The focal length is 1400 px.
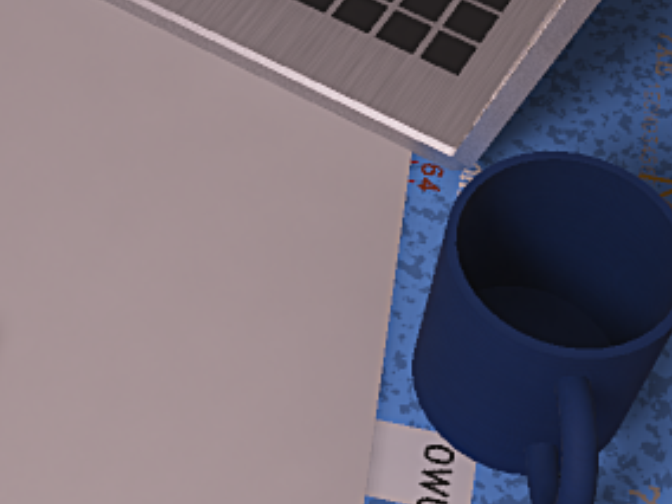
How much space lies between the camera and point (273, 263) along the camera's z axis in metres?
0.48

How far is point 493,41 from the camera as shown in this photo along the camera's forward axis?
531 millimetres

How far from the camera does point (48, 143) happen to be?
50.0 cm

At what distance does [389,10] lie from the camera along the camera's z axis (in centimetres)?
53.6
